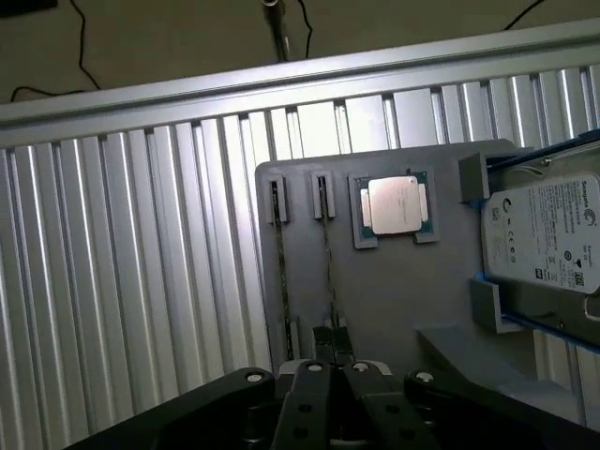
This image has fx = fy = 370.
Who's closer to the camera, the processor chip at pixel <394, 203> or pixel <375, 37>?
The processor chip at pixel <394, 203>
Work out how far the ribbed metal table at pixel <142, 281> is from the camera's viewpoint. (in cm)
30.6 cm
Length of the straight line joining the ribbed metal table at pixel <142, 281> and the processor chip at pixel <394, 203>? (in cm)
21.3 cm
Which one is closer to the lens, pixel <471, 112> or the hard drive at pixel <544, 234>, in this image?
The hard drive at pixel <544, 234>
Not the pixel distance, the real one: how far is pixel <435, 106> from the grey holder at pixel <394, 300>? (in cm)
16.2 cm
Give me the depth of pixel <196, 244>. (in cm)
30.5 cm
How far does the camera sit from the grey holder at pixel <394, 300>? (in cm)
29.0 cm
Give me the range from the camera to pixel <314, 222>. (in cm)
29.2 cm
